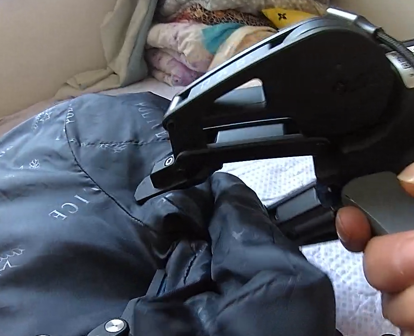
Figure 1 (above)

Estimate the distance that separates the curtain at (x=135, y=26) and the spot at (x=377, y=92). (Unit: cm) It comes to 79.5 cm.
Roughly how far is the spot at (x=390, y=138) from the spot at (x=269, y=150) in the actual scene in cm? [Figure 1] I get 4.6 cm.
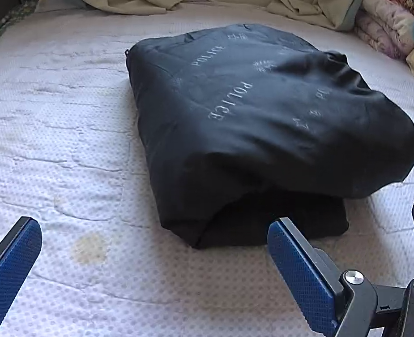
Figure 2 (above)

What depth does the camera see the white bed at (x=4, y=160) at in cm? About 31.3 cm.
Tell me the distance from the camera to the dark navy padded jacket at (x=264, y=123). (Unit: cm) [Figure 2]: Depth: 21.1 cm.
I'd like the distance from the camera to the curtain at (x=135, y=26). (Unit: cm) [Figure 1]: Looks like 68.6 cm.
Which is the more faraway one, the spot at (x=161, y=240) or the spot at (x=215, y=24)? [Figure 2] Probably the spot at (x=215, y=24).
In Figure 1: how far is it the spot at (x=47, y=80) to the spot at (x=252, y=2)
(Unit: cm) Estimated: 72.4 cm.
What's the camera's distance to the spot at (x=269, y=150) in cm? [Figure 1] Close to 9.8 cm.
